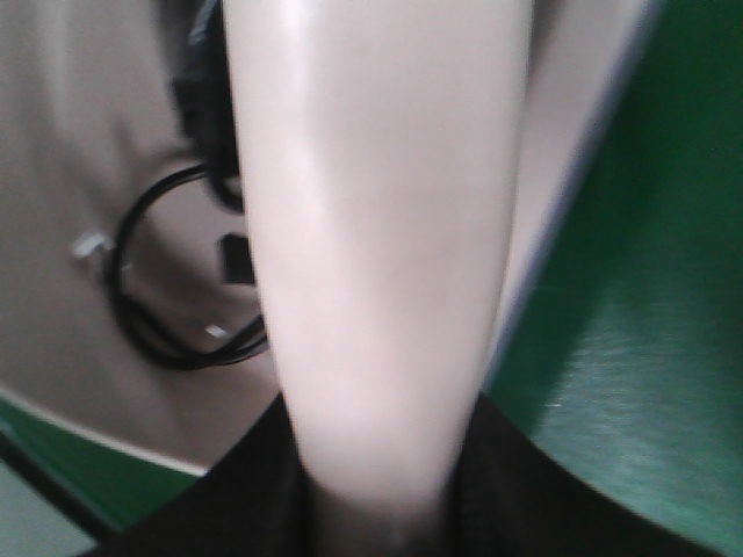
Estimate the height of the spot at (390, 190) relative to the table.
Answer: 9.7 cm
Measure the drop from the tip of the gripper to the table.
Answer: 7.0 cm
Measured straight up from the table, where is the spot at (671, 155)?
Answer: 0.0 cm
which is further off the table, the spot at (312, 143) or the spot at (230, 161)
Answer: The spot at (312, 143)
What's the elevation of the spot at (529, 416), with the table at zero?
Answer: 0.0 cm
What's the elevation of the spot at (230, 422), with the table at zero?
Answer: 3.0 cm
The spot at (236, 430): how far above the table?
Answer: 3.0 cm
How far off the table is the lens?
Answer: 17.3 cm
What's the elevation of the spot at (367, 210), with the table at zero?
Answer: 9.9 cm
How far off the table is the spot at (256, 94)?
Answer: 9.8 cm
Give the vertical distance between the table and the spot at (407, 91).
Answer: 9.6 cm
